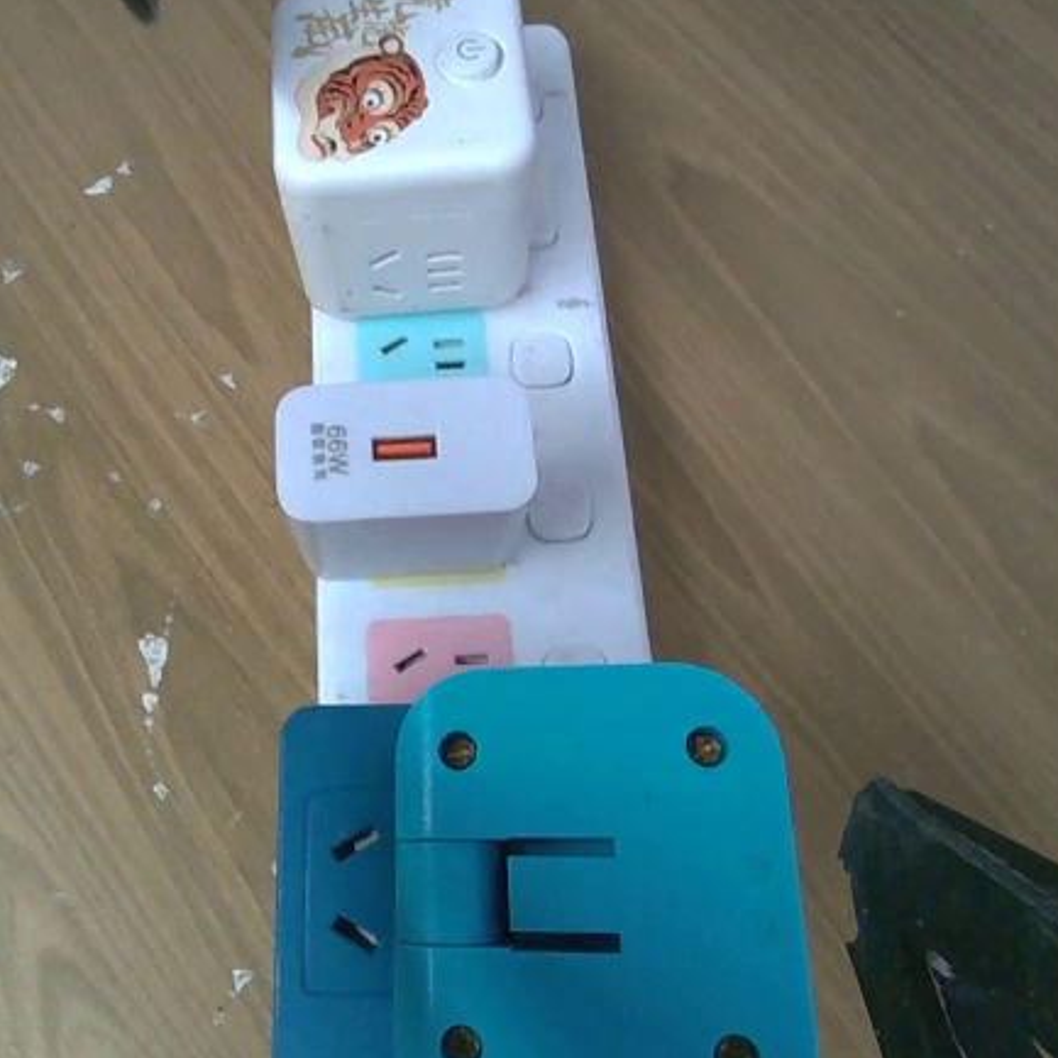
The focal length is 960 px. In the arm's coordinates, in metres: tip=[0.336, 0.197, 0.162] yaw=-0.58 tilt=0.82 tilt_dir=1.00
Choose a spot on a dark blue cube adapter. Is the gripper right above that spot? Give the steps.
Dark blue cube adapter: at (543, 885)
Going straight down, the gripper lands at: (402, 860)
Offset right in the picture: about 0.020 m
Offset up in the picture: about -0.003 m
Picture right, in the arm's axes = (cos(yaw), sin(yaw)) = (cos(-0.58), sin(-0.58)) = (0.836, -0.548)
Picture up, in the arm's axes = (-sin(yaw), cos(yaw)) = (0.548, 0.836)
Move = offset right * picture right + offset up * picture up = 0.020 * (0.836, -0.548) + (-0.003) * (0.548, 0.836) = (0.015, -0.013) m
New position = tip + move = (0.336, 0.197) + (0.015, -0.013) = (0.351, 0.184) m
Length of the move = sqrt(0.015^2 + (-0.013)^2) = 0.01985 m
Lined up (within 0.02 m)? 0.01985 < 0.02, so yes
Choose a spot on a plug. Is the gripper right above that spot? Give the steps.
Plug: at (406, 475)
Going straight down, the gripper lands at: (402, 860)
Offset right in the picture: about 0.001 m
Offset up in the picture: about 0.071 m
Picture right, in the arm's axes = (cos(yaw), sin(yaw)) = (cos(-0.58), sin(-0.58)) = (0.836, -0.548)
Picture up, in the arm's axes = (-sin(yaw), cos(yaw)) = (0.548, 0.836)
Move = offset right * picture right + offset up * picture up = 0.001 * (0.836, -0.548) + 0.071 * (0.548, 0.836) = (0.040, 0.059) m
New position = tip + move = (0.336, 0.197) + (0.040, 0.059) = (0.376, 0.256) m
Length of the move = sqrt(0.040^2 + 0.059^2) = 0.071 m
Lined up (within 0.02 m)? 0.071 >= 0.02, so no
